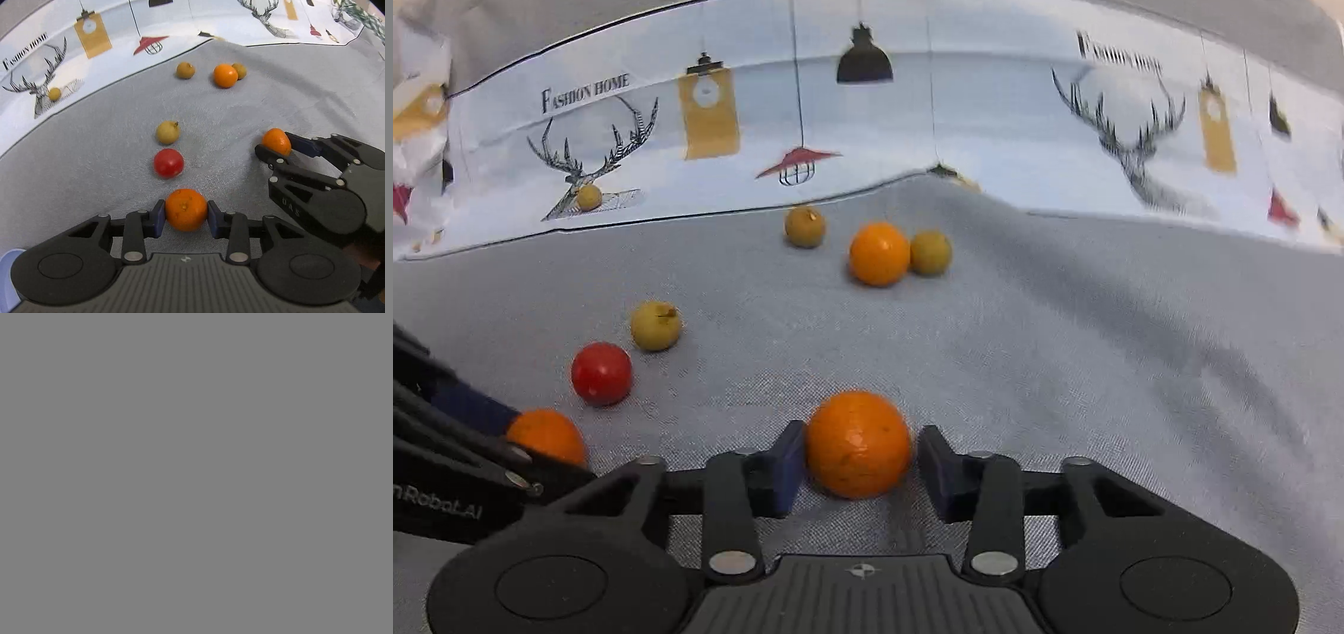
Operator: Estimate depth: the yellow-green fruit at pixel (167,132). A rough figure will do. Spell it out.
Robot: Eight inches
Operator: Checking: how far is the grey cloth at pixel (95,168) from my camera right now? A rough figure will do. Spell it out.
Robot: Eight inches
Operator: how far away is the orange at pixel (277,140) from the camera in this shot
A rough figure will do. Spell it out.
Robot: Seven inches
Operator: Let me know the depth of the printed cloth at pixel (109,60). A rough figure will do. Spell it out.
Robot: Eleven inches
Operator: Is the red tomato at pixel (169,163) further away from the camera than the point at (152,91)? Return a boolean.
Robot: False
